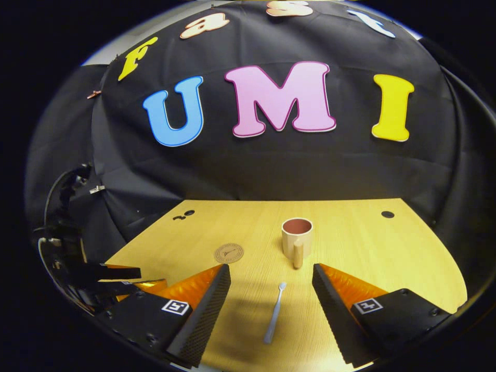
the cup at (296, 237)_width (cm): 6.6
